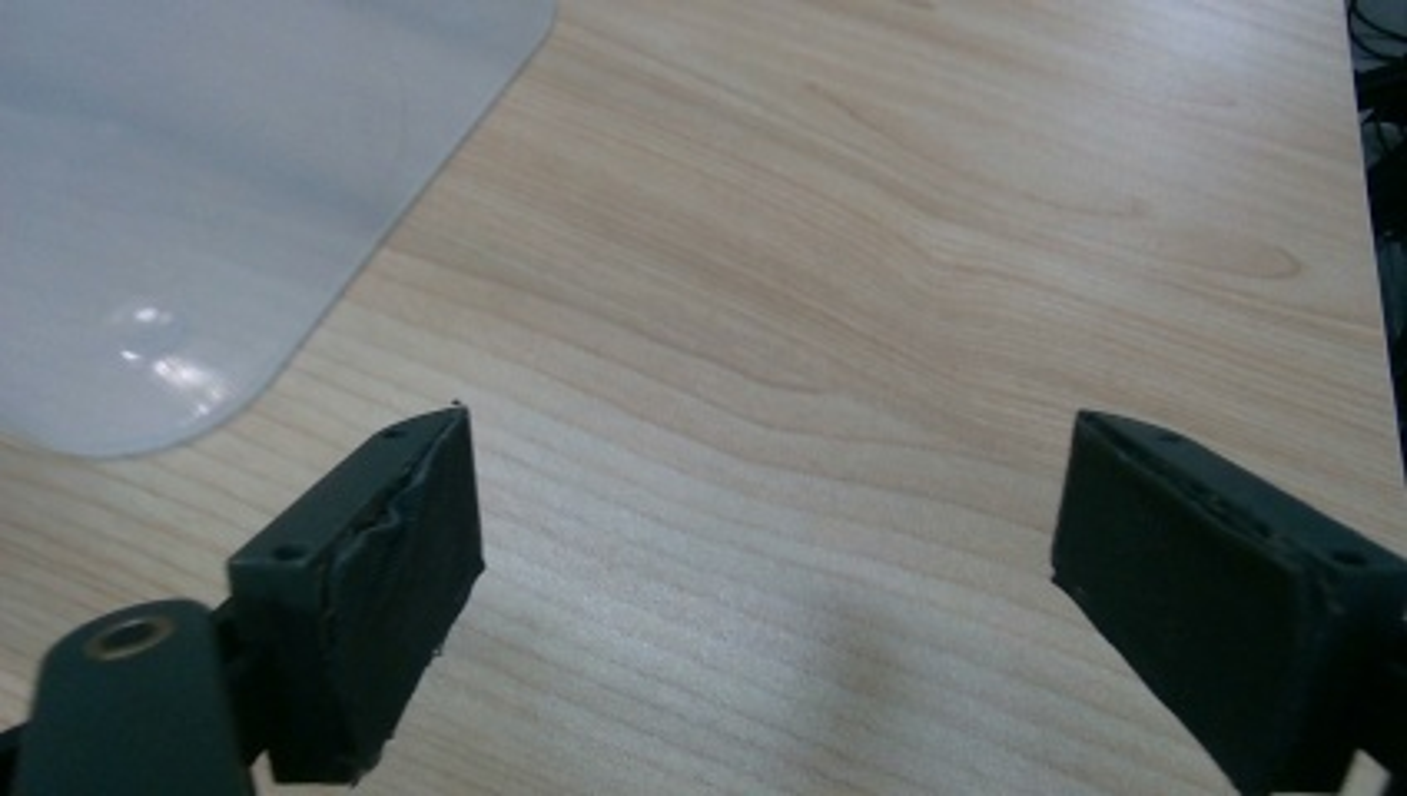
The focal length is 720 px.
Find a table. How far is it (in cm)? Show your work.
Position in the image: (930, 250)
Opposite edges: (257, 398), (1388, 398)
Apparent span = 1388 - 257 = 1131 px
Actual span ≈ 25.2 cm
Depth = focal length × actual span / apparent span = 720 × 25.2 / 1131 = 16.0 cm
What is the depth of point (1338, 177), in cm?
20.9
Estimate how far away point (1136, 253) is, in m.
0.185
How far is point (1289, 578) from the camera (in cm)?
6.3
